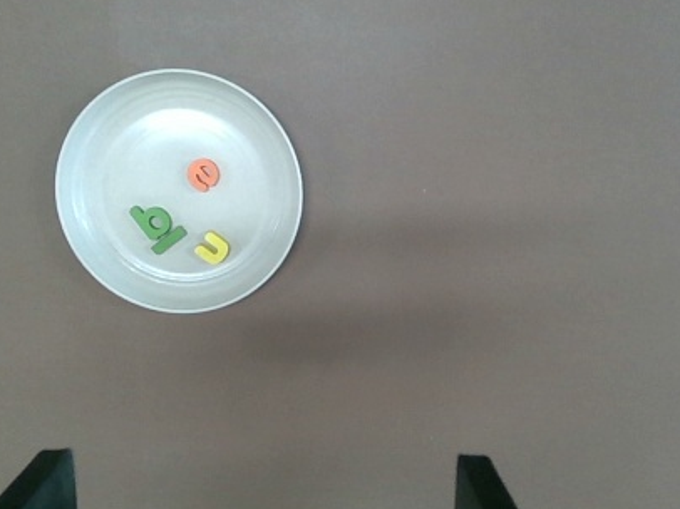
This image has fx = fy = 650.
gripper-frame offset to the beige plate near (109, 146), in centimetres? left 15.4, up 8.7, forward 38.3
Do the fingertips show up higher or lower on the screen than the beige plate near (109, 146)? lower
